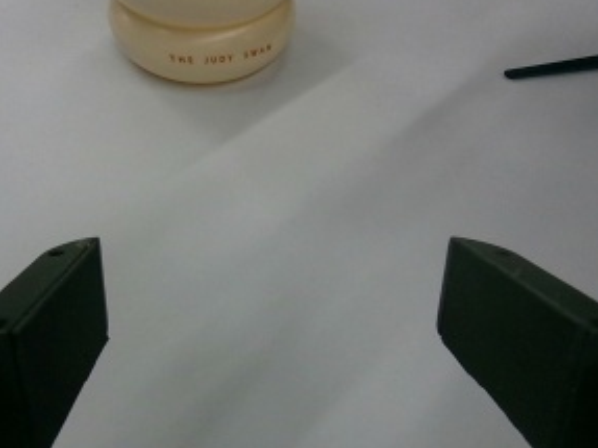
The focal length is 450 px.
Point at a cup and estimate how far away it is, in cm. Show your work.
Location: (203, 38)
Opposite edges: (113, 33), (290, 33)
Size in pixels = 290 − 113 = 177 px
Physical size ≈ 9.3 cm
Depth = focal length × physical size ÷ size in pixels = 450 × 9.3 ÷ 177 = 23.6 cm
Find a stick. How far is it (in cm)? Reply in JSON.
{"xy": [592, 61], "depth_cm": 26.0}
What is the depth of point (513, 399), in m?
0.08
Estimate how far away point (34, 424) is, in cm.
6.9
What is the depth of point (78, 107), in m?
0.23
